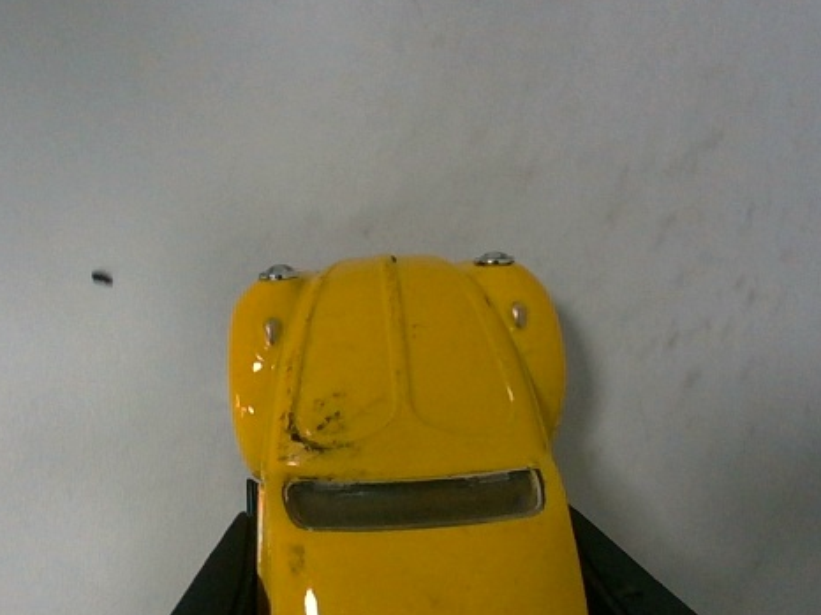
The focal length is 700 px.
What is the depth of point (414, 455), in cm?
8.4
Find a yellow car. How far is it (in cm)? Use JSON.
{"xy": [397, 383], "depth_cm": 8.7}
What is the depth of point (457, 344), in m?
0.09
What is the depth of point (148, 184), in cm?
12.4
